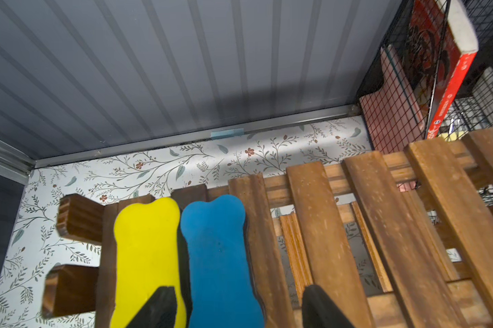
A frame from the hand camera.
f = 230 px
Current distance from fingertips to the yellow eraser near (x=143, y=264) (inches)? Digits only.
2.2
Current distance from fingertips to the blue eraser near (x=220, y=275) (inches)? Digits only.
0.9
